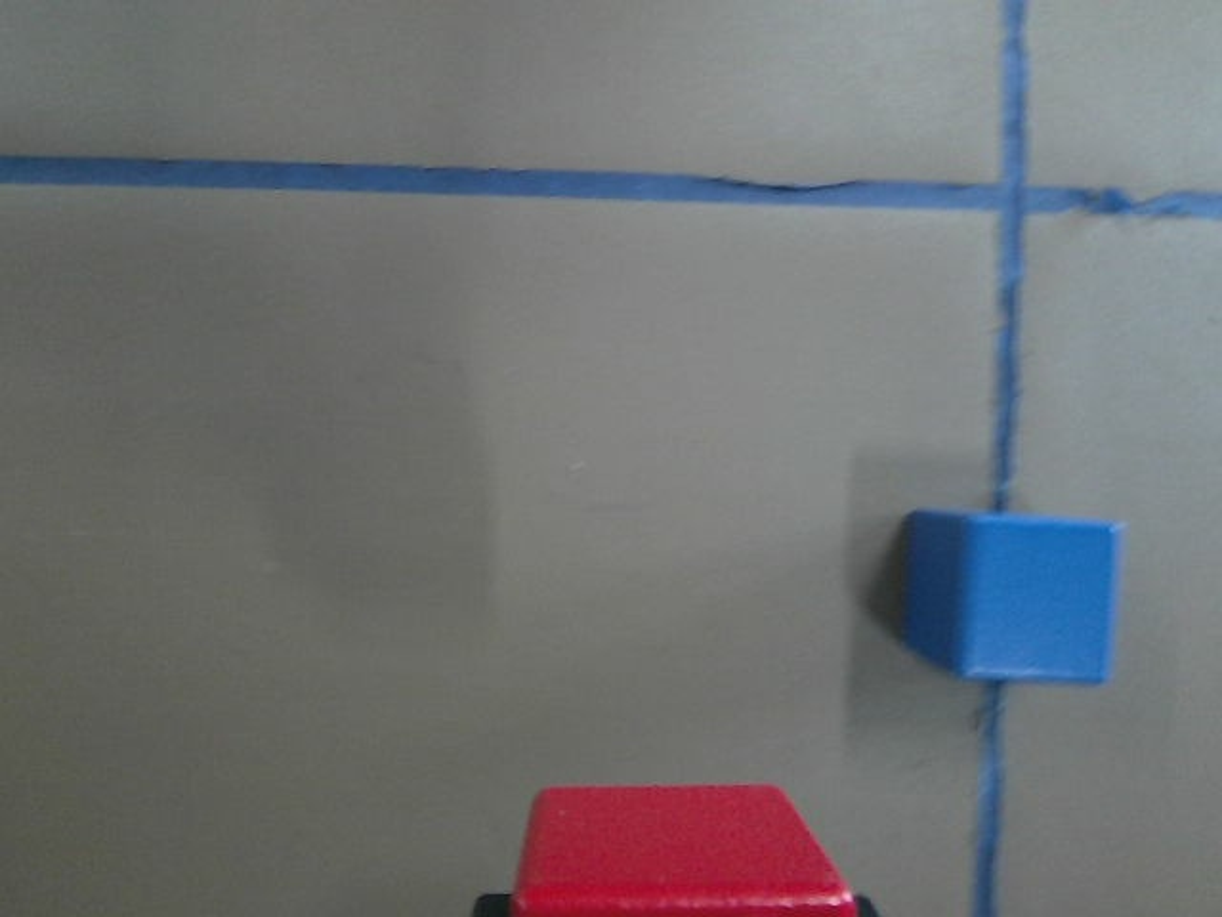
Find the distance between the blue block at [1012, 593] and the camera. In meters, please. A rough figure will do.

Around 0.27 meters.

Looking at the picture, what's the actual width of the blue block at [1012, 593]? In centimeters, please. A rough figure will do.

Around 6 centimeters.

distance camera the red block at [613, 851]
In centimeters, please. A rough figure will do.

Around 14 centimeters.

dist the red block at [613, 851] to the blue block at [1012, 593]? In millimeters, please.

Around 179 millimeters.

